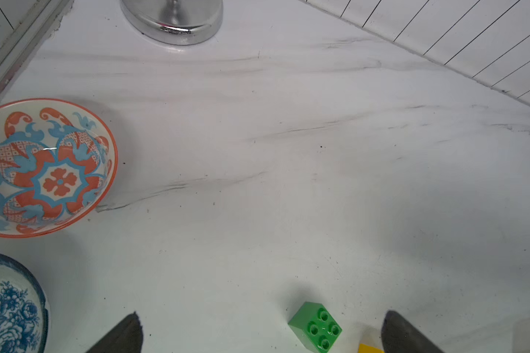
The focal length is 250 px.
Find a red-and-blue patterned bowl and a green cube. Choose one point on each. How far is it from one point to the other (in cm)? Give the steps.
Red-and-blue patterned bowl: pixel (29, 168), depth ≈ 24.4 cm
Green cube: pixel (314, 326), depth ≈ 23.7 cm
Offset in the image plane ≈ 31.3 cm
Depth offset = 24.4 − 23.7 = 0.7 cm
Straight-line distance = √(offset in the image plane² + depth offset²) = √(31.3² + 0.7²) = 31.3 cm
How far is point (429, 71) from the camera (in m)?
0.480
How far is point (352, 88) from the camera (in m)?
0.416
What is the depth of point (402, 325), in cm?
7.7
